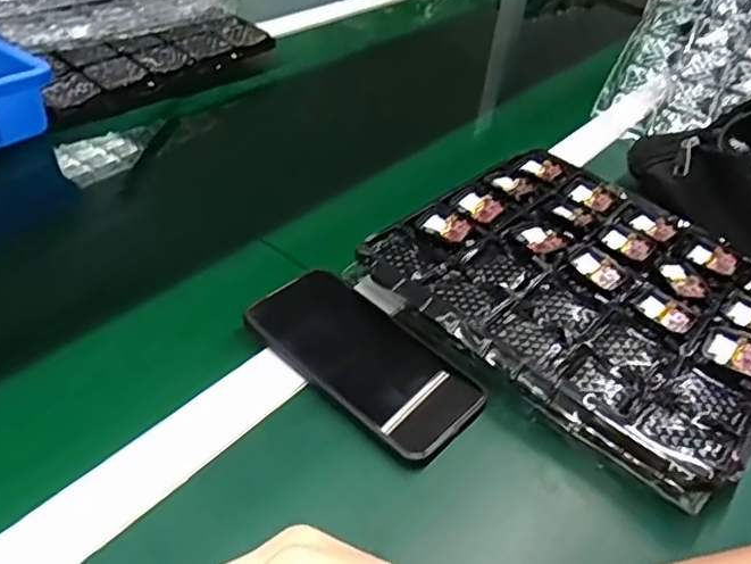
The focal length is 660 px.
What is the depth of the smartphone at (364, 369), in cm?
43.6
